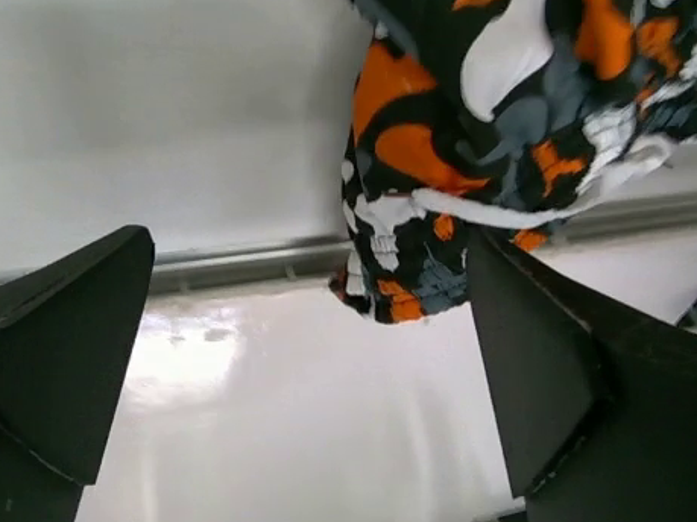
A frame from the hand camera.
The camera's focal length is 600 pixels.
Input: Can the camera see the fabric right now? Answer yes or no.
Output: yes
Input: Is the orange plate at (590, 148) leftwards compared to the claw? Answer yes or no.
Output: not in the image
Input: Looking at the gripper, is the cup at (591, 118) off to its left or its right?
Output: cup not visible
